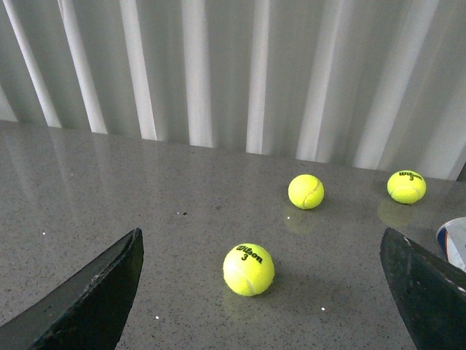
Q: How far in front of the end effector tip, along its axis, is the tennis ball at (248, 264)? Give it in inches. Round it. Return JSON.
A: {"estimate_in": 7}
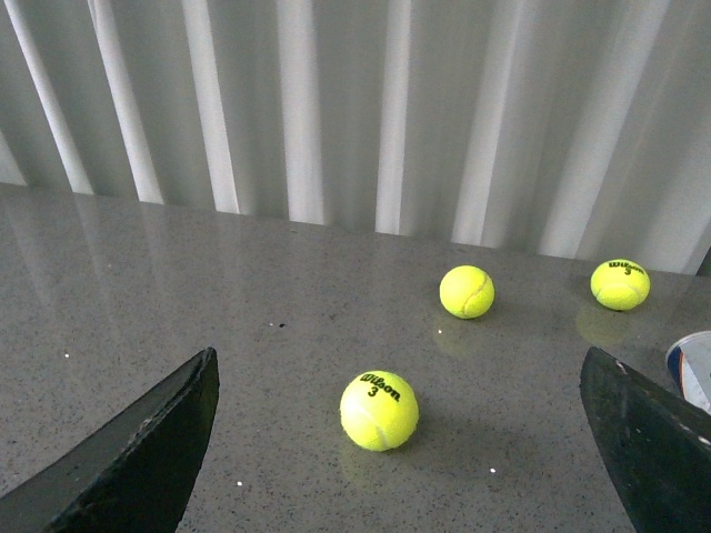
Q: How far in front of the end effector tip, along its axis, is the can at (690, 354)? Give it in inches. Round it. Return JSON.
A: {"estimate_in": 9}
